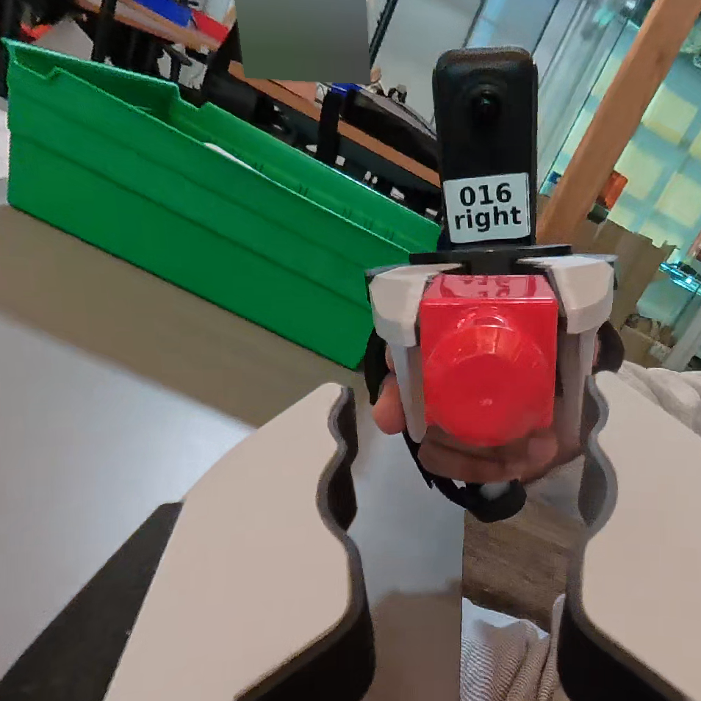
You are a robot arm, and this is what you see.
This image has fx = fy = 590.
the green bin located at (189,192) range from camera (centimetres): 44.4
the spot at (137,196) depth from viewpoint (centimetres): 45.7
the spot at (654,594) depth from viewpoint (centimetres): 6.6
